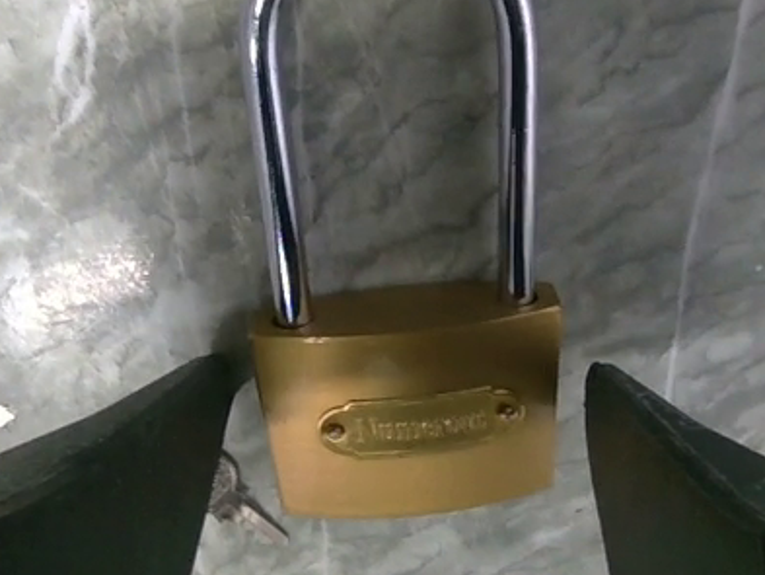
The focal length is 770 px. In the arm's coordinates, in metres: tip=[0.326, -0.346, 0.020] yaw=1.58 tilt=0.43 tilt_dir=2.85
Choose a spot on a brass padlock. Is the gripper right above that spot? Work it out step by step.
Brass padlock: at (405, 396)
Going straight down, the gripper lands at: (405, 376)
Offset right in the picture ~ -0.001 m
Offset up in the picture ~ 0.001 m
Picture right, in the arm's axes = (cos(yaw), sin(yaw)) = (cos(1.58), sin(1.58)) = (-0.009, 1.000)
Picture up, in the arm's axes = (-sin(yaw), cos(yaw)) = (-1.000, -0.009)
Move = offset right * picture right + offset up * picture up = -0.001 * (-0.009, 1.000) + 0.001 * (-1.000, -0.009) = (-0.001, -0.001) m
Target = tip + move = (0.326, -0.346) + (-0.001, -0.001) = (0.325, -0.347) m
Distance to move = sqrt((-0.001)**2 + (-0.001)**2) = 0.001 m
Lined up (within 0.02 m)? 0.001 < 0.02, so yes
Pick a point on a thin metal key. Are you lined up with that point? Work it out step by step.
Thin metal key: at (232, 503)
Going straight down, the gripper lands at: (405, 376)
Offset right in the picture ~ -0.038 m
Offset up in the picture ~ -0.038 m
Picture right, in the arm's axes = (cos(yaw), sin(yaw)) = (cos(1.58), sin(1.58)) = (-0.009, 1.000)
Picture up, in the arm's axes = (-sin(yaw), cos(yaw)) = (-1.000, -0.009)
Move = offset right * picture right + offset up * picture up = -0.038 * (-0.009, 1.000) + (-0.038) * (-1.000, -0.009) = (0.038, -0.038) m
Target = tip + move = (0.326, -0.346) + (0.038, -0.038) = (0.364, -0.384) m
Distance to move = sqrt(0.038**2 + (-0.038)**2) = 0.054 m
Lined up (within 0.02 m)? 0.054 >= 0.02, so no
